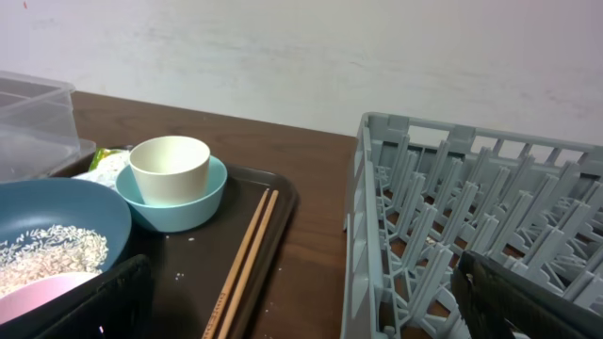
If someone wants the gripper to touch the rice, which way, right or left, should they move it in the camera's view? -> left
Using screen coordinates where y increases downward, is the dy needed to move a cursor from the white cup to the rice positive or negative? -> positive
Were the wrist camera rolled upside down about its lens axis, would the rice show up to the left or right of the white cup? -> right
